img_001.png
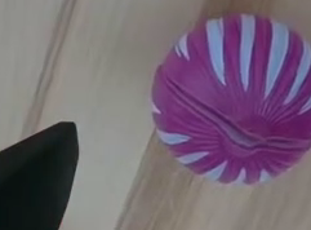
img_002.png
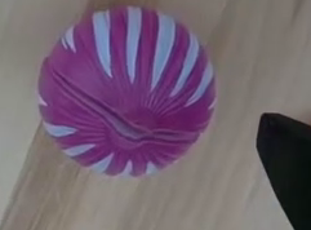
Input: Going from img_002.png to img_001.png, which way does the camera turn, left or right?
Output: left
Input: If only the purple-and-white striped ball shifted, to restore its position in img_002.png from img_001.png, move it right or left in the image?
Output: left
